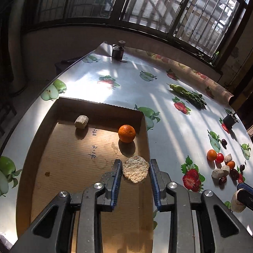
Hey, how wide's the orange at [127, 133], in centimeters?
3.4
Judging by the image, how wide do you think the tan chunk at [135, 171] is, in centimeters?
2.6
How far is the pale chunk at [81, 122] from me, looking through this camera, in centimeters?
21.7
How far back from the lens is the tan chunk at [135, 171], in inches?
4.4
